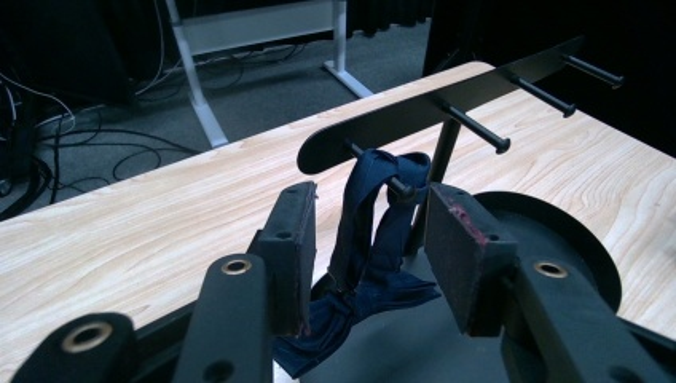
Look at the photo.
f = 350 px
the tray at pixel x=550, y=232 camera range: 1 ft.
depth reading for the surface at x=346, y=53: 7 ft.
depth reading for the surface at x=192, y=246: 1 ft.
the surface at x=203, y=23 camera depth: 4 ft.
farther-by the surface at x=337, y=45 vs the bar at pixel x=445, y=102: 5 ft.
estimated depth of the surface at x=208, y=18: 4 ft.
depth excess of the surface at x=222, y=34 over the surface at x=566, y=174: 3 ft.
